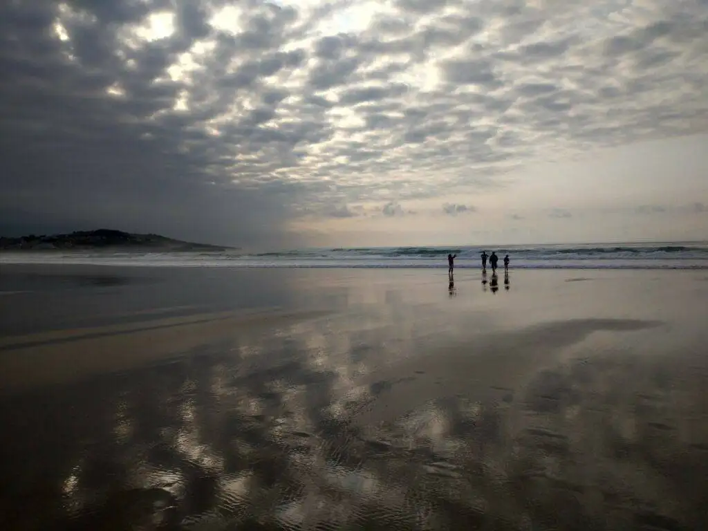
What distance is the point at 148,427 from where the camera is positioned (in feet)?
16.1

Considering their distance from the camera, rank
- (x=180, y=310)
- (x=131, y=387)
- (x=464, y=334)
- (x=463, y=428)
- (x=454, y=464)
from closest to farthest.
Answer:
(x=454, y=464) < (x=463, y=428) < (x=131, y=387) < (x=464, y=334) < (x=180, y=310)

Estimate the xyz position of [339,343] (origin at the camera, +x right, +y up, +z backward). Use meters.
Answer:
(-0.29, -1.60, -9.15)

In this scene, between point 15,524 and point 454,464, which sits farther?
point 454,464

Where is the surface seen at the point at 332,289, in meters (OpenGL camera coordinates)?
(-0.98, -1.08, -20.08)

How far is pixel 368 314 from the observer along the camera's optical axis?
1274cm

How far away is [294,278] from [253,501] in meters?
24.0

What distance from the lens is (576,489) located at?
11.8 ft

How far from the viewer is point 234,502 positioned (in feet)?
11.2

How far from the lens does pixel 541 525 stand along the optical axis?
314 cm

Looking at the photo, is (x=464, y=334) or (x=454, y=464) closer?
(x=454, y=464)

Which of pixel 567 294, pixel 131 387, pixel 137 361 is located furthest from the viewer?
pixel 567 294

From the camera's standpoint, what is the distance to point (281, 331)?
10.5 metres

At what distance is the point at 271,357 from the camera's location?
26.7ft

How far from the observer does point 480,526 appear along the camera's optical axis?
314cm

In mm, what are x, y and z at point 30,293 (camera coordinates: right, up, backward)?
(-14409, -1246, -19797)

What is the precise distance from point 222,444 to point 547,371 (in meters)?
5.03

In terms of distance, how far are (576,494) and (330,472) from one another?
200 cm

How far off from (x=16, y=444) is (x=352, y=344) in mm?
5620

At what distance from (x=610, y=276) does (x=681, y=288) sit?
7.45 meters

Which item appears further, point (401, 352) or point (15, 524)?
point (401, 352)

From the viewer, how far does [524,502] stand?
3410 millimetres

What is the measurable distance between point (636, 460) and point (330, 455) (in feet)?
9.14
